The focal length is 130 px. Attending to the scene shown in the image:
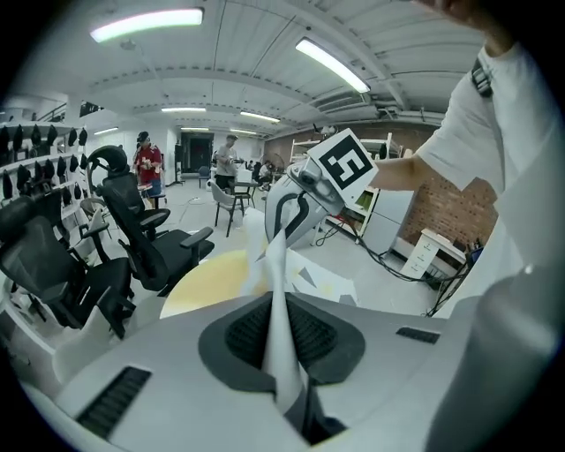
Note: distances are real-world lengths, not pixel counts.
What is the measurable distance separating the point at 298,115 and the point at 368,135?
2486 mm

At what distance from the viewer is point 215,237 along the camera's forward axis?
1874 mm

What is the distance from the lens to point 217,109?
10.266 ft

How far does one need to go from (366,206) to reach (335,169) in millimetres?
2621

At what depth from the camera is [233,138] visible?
2456mm

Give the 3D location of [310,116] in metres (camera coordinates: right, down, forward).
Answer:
(0.920, -3.545, 3.484)

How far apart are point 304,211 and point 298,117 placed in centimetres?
526.4

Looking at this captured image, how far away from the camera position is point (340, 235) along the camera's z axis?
251.2 centimetres

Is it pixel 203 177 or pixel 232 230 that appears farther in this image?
pixel 203 177

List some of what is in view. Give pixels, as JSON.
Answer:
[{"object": "tablecloth", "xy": [280, 291]}]

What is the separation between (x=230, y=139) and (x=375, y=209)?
314.9 cm

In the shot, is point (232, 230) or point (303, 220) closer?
point (303, 220)

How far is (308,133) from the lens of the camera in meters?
4.135

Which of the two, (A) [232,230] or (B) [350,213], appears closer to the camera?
(A) [232,230]

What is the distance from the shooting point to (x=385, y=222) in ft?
6.177

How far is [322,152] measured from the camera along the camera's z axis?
15.6 centimetres

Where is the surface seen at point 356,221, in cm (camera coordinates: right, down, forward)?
(151.7, -12.1, 250.1)

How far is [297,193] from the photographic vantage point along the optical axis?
0.648 feet
